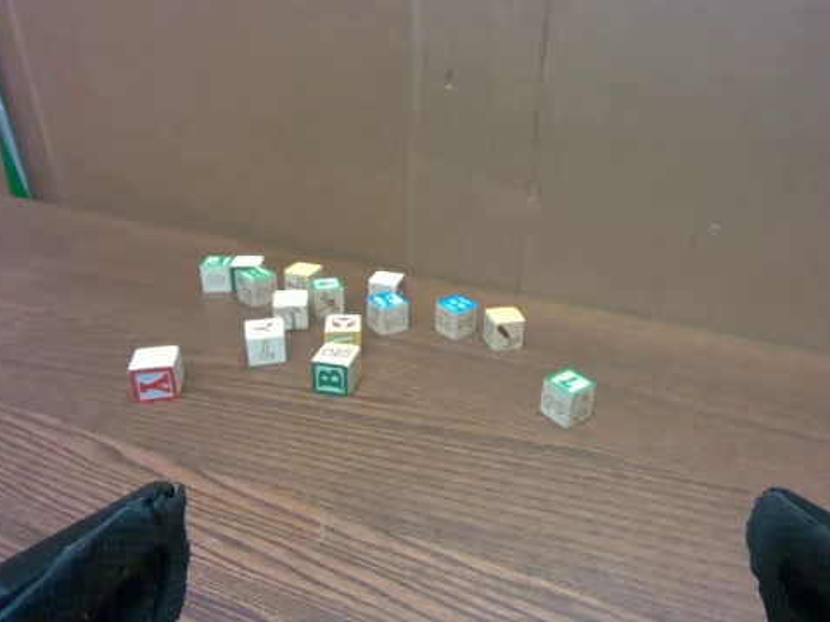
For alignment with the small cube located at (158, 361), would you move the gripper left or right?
left
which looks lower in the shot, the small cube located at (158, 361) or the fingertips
the fingertips
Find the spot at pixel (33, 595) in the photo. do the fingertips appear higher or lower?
higher
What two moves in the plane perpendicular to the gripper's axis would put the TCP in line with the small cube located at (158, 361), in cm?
24.3 cm left and 13.8 cm down
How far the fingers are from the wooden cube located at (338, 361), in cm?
35.7 cm
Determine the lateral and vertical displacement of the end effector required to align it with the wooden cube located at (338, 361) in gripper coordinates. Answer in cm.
11.3 cm left and 14.6 cm down
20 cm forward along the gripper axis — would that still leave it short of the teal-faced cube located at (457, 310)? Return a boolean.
true
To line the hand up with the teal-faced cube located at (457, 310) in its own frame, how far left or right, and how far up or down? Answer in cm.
2.5 cm left and 15.0 cm down
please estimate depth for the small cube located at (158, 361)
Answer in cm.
41.6 cm
